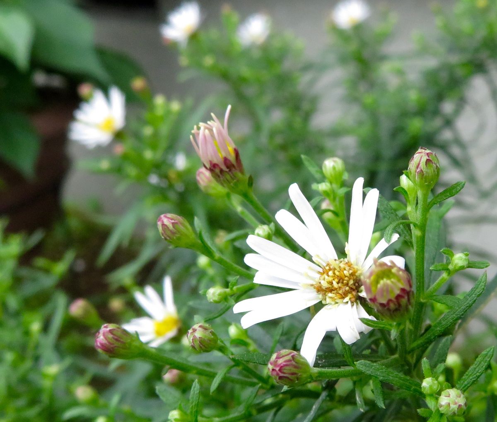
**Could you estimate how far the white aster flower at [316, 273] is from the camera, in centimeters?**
11.2 cm

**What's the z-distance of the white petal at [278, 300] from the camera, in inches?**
4.3 in

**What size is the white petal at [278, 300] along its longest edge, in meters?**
0.013 m

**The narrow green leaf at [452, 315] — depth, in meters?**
0.106 m

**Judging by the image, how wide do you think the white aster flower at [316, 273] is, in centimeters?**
2.7 cm

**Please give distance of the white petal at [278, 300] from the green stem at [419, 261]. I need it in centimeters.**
2.1 cm

